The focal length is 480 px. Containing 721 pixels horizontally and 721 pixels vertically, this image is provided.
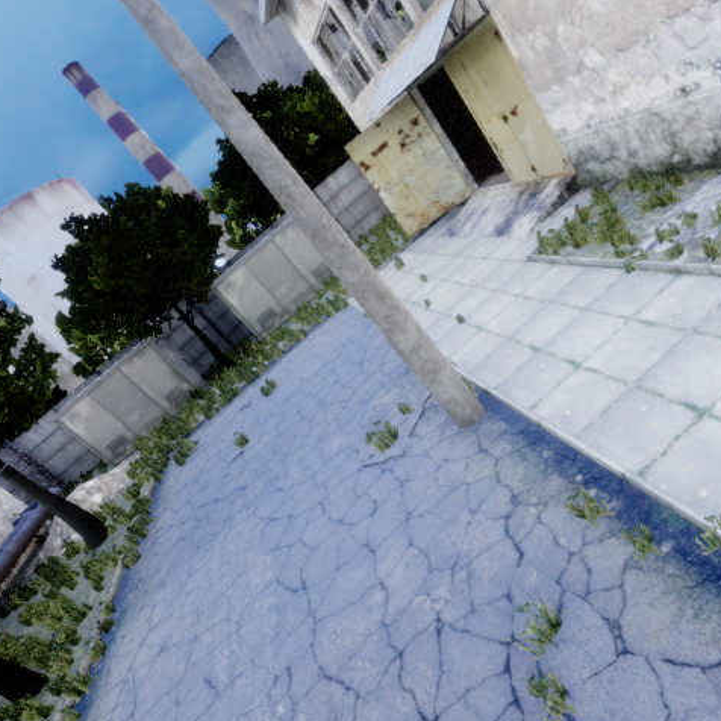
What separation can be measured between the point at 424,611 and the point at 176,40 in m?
6.74

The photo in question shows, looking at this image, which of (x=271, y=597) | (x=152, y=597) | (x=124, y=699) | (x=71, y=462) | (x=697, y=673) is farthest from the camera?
(x=71, y=462)

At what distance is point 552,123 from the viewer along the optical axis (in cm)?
1091

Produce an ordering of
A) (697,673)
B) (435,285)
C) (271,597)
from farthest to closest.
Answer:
(435,285) > (271,597) > (697,673)

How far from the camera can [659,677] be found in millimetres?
3340

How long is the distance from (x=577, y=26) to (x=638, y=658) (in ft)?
32.4

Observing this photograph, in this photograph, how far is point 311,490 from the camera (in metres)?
9.09

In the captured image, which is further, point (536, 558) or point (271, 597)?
point (271, 597)

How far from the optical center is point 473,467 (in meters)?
6.51

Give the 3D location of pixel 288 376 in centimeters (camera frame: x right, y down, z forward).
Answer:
(-231, 53, 1603)

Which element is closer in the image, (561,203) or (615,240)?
(615,240)

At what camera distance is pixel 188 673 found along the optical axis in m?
7.31

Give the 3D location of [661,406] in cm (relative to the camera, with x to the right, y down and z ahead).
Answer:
(334, 51, 517)

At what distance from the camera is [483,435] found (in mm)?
6883

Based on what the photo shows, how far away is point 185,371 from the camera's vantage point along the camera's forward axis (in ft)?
77.4

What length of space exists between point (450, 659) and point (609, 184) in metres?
10.0

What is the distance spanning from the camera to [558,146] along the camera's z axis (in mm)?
11259

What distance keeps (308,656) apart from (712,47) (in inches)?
399

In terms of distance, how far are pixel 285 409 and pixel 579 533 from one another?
32.5 feet

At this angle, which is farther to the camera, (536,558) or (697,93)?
(697,93)

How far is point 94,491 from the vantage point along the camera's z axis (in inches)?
758

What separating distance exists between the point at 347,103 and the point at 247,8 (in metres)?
77.6

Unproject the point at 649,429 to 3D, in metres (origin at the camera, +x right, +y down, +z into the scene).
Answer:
(3.13, 0.75, 5.05)
